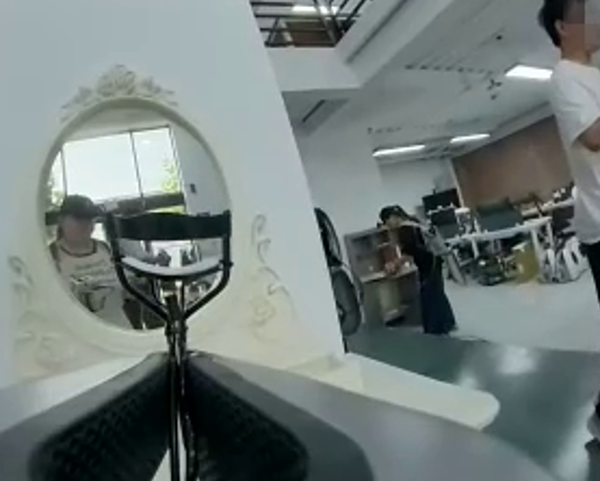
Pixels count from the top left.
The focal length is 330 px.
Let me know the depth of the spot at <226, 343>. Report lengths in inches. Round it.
29 in

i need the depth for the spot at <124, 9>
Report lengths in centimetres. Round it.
70 cm

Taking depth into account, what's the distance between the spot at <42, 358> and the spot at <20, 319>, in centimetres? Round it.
10 cm

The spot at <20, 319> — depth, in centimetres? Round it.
53 cm

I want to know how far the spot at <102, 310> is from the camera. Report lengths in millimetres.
651 mm

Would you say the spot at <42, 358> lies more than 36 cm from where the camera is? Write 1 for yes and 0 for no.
1

